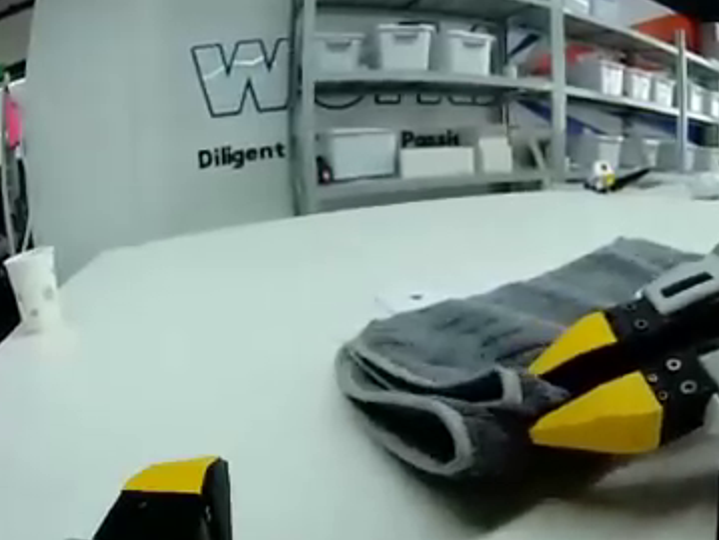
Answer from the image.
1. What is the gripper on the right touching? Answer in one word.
Towel
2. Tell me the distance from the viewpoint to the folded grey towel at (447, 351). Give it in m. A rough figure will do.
0.24 m
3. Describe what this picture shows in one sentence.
Yellow-tipped robot grippers work at a white table with a folded grey towel on it, with a paper cup to the left and metal shelves of white bins behind.
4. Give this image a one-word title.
Folding
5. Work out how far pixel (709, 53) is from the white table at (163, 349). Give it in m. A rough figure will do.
5.64 m
